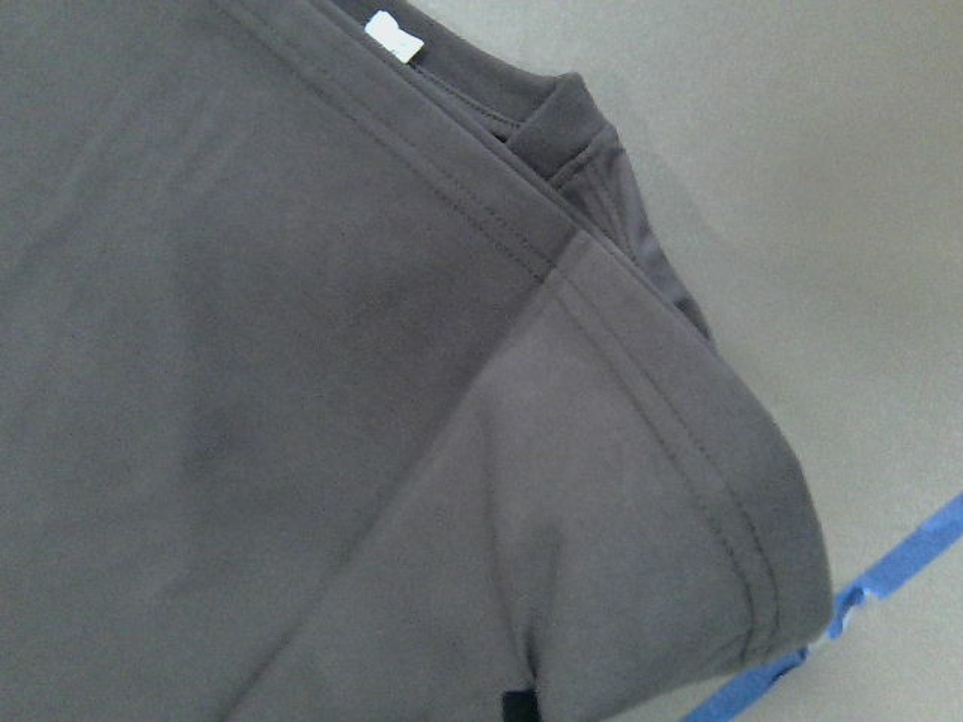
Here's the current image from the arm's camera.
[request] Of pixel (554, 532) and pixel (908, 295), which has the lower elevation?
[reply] pixel (908, 295)
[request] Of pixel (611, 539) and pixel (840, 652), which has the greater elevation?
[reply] pixel (611, 539)
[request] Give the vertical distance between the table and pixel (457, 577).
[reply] about 0.020 meters
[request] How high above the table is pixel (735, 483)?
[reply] about 0.055 meters
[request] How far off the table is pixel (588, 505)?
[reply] about 0.054 meters
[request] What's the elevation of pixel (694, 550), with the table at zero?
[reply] about 0.060 meters
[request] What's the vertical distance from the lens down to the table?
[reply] about 0.220 meters
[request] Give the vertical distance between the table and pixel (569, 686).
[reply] about 0.067 meters
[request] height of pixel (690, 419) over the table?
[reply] about 0.047 meters
